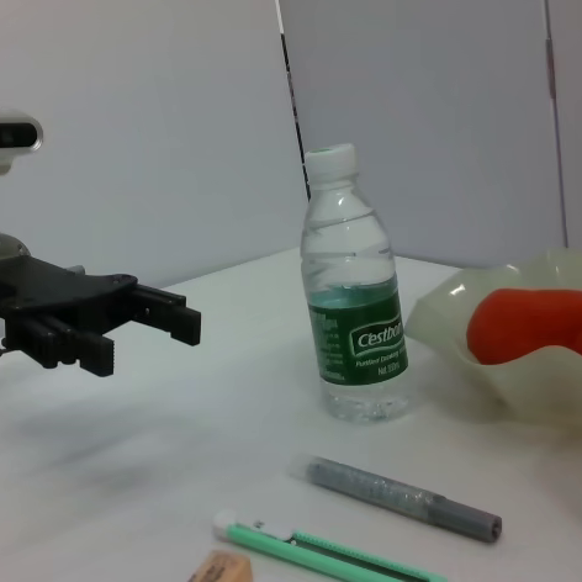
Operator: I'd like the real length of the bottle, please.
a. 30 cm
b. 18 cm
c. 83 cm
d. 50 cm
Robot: b.
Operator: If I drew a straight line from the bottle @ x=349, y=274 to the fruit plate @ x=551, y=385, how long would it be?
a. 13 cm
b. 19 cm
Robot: a.
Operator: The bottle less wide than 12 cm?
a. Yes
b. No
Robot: a.
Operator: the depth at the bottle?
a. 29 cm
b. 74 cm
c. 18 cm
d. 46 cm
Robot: d.
